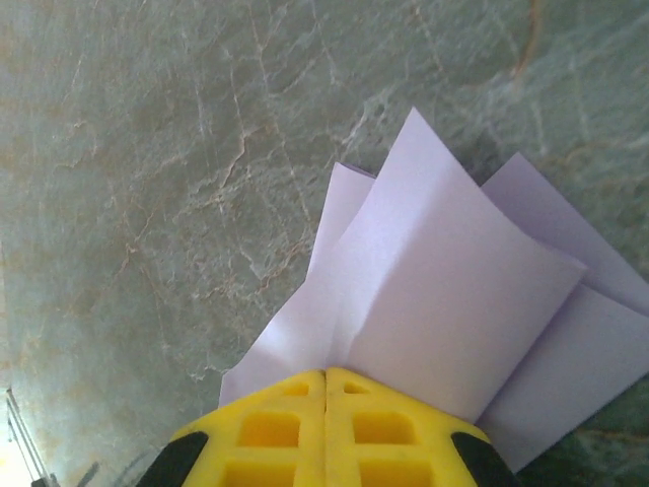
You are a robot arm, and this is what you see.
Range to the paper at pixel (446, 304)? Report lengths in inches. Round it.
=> The paper at pixel (446, 304) has a depth from the camera of 3 in.
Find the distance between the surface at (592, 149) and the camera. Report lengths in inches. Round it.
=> The distance from the camera to the surface at (592, 149) is 2 in.
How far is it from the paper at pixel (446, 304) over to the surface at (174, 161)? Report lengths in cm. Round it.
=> Between the paper at pixel (446, 304) and the surface at (174, 161), the distance is 12 cm.
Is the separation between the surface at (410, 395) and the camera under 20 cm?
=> yes
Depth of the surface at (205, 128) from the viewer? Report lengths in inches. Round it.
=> The surface at (205, 128) appears at a camera distance of 5 in.
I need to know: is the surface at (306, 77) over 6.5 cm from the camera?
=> yes
